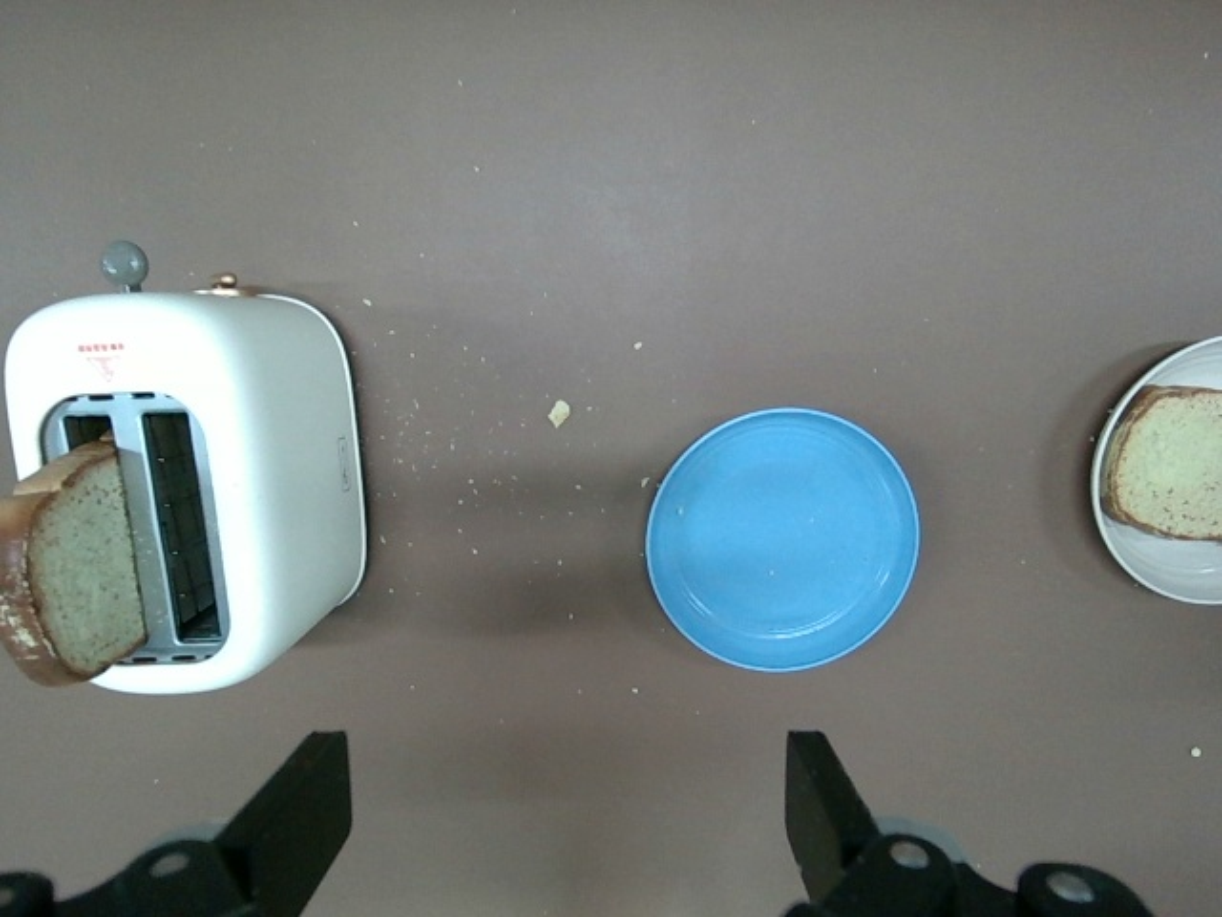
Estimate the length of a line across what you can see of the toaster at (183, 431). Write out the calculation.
Actual size ≈ 21.4 cm
Edge pixels: (166, 293), (215, 686)
Size in pixels = √((215 − 166)² + (686 − 293)²) = 396 px
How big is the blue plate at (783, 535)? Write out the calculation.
Actual size ≈ 19.7 cm
Edge pixels: (648, 540), (917, 540)
Size in pixels = 917 − 648 = 269 px
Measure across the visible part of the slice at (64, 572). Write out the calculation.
Actual size ≈ 10.8 cm
Edge pixels: (48, 462), (80, 681)
Size in pixels = √((80 − 48)² + (681 − 462)²) = 221 px
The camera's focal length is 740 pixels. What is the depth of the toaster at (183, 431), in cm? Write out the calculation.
Distance from the camera = focal length × actual size / size in pixels = 740 × 21.4 / 396 = 40.0 cm
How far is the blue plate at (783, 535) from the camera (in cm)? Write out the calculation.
Distance from the camera = focal length × actual size / size in pixels = 740 × 19.7 / 269 = 54.2 cm
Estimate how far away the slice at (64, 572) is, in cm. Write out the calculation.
Distance from the camera = focal length × actual size / size in pixels = 740 × 10.8 / 221 = 36.2 cm
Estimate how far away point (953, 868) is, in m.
0.10
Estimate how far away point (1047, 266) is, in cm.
52.4
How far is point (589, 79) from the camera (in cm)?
50.2
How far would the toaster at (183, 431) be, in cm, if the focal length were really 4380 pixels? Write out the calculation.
Distance from the camera = focal length × actual size / size in pixels = 4380 × 21.4 / 396 = 236.7 cm
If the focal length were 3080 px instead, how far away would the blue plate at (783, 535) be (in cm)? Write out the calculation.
Distance from the camera = focal length × actual size / size in pixels = 3080 × 19.7 / 269 = 225.6 cm
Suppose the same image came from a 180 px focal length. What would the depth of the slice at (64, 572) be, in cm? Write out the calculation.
Distance from the camera = focal length × actual size / size in pixels = 180 × 10.8 / 221 = 8.8 cm
